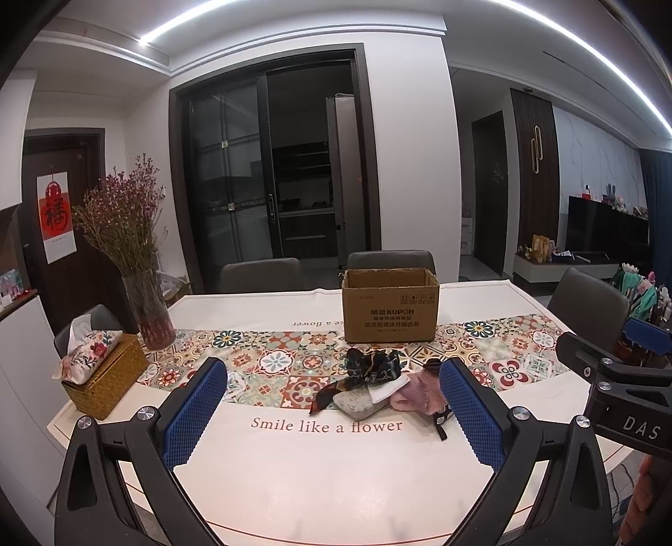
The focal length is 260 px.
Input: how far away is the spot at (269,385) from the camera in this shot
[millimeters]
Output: The camera is 521 mm from the spot at (269,385).
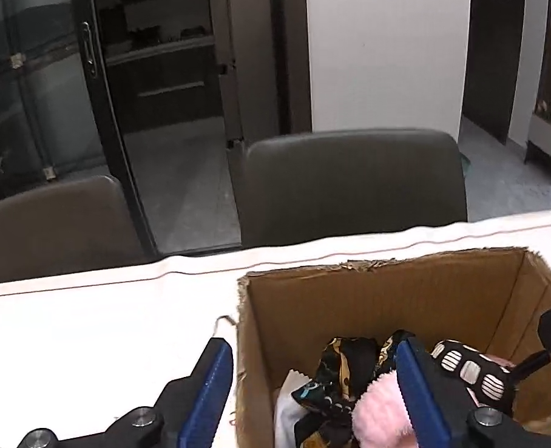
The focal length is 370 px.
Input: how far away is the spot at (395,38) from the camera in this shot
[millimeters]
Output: The camera is 1108 mm from the spot at (395,38).
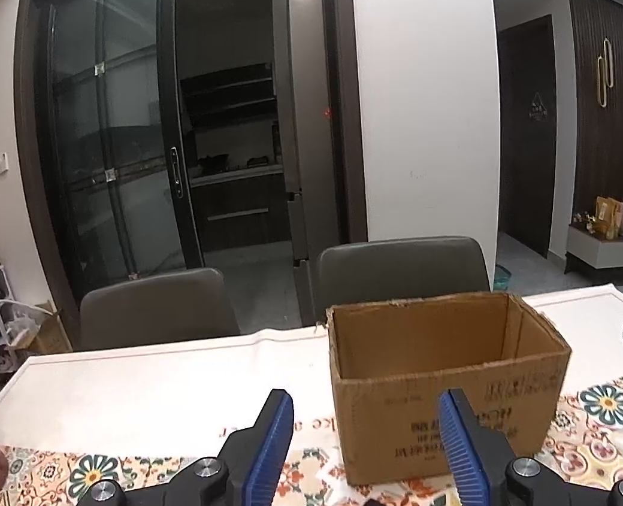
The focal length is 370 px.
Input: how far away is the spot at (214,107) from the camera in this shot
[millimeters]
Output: The camera is 3351 mm from the spot at (214,107).
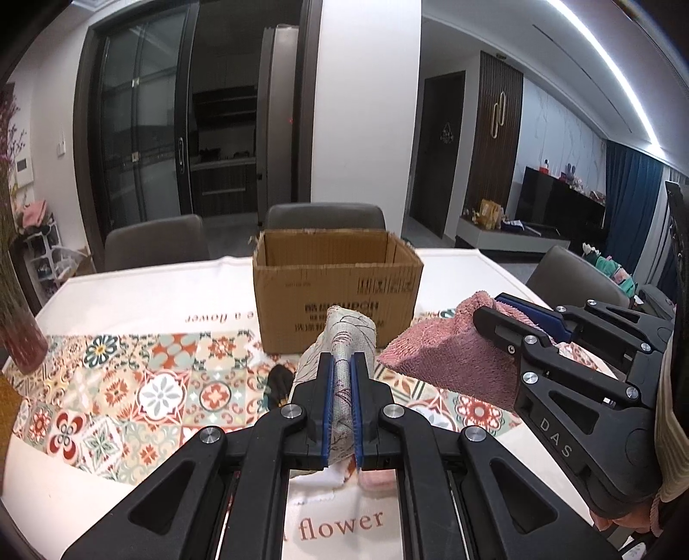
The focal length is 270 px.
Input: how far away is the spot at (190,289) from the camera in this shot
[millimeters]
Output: The camera is 539 mm from the spot at (190,289).
